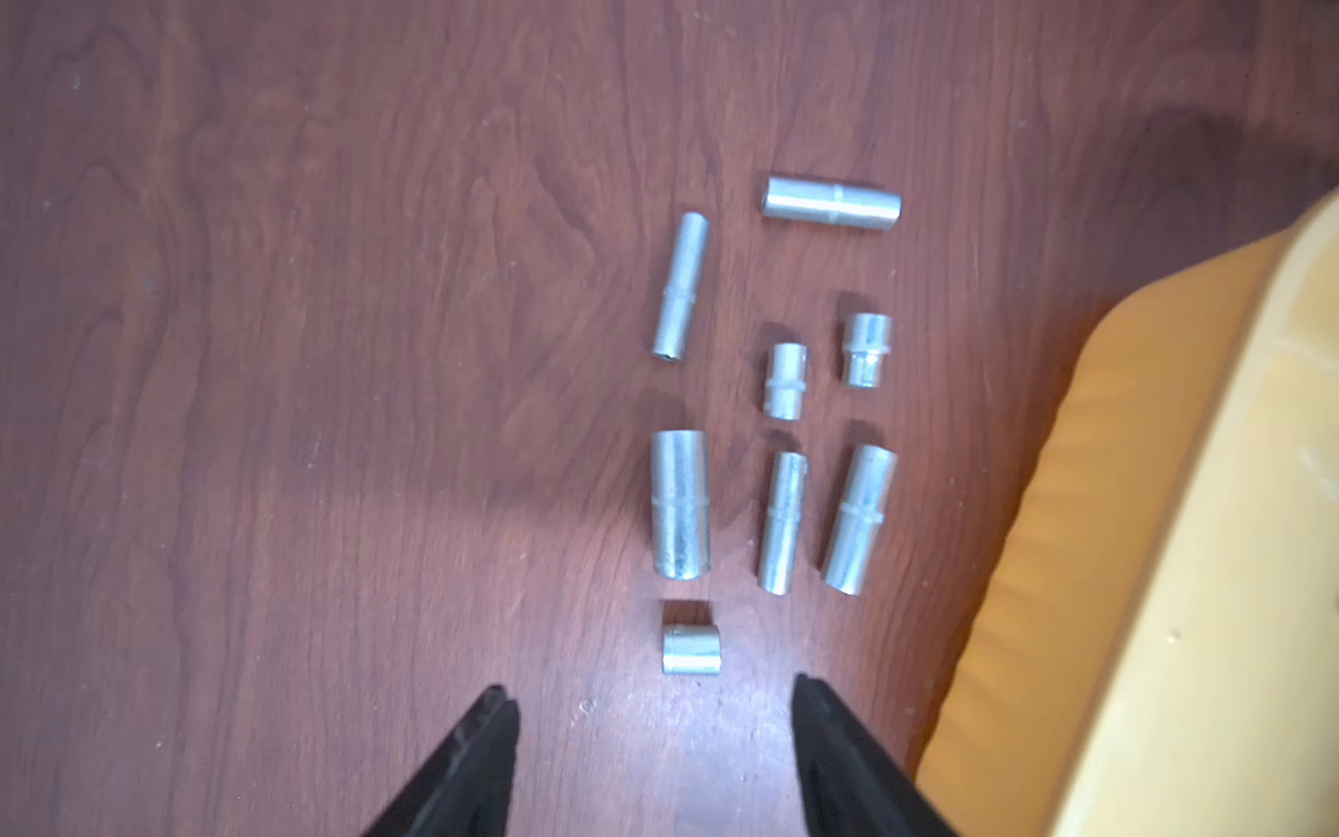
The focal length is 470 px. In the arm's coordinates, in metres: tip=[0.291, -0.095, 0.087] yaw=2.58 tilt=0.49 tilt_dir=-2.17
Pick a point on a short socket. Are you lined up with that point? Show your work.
Short socket: at (691, 651)
Spot straight below the gripper: (658, 576)
Gap right in the image: about 0.011 m
Gap up in the image: about -0.020 m
Image right, in the arm's axes = (cos(yaw), sin(yaw)) = (cos(2.58), sin(2.58)) = (-0.846, 0.533)
Image up, in the arm's axes = (-sin(yaw), cos(yaw)) = (-0.533, -0.846)
Move = gap right * image right + gap up * image up = 0.011 * (-0.846, 0.533) + (-0.020) * (-0.533, -0.846) = (0.001, 0.023) m
Target = tip + move = (0.291, -0.095) + (0.001, 0.023) = (0.292, -0.072) m
Distance to move = sqrt(0.001^2 + 0.023^2) = 0.023 m
Lined up (within 0.02 m)? 0.023 >= 0.02, so no
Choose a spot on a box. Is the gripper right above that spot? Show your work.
Box: at (1165, 559)
Spot straight below the gripper: (658, 576)
Gap right in the image: about 0.121 m
Gap up in the image: about 0.020 m
Image right, in the arm's axes = (cos(yaw), sin(yaw)) = (cos(2.58), sin(2.58)) = (-0.846, 0.533)
Image up, in the arm's axes = (-sin(yaw), cos(yaw)) = (-0.533, -0.846)
Move = gap right * image right + gap up * image up = 0.121 * (-0.846, 0.533) + 0.020 * (-0.533, -0.846) = (-0.113, 0.048) m
Target = tip + move = (0.291, -0.095) + (-0.113, 0.048) = (0.178, -0.047) m
Distance to move = sqrt((-0.113)^2 + 0.048^2) = 0.123 m
Lined up (within 0.02 m)? 0.123 >= 0.02, so no
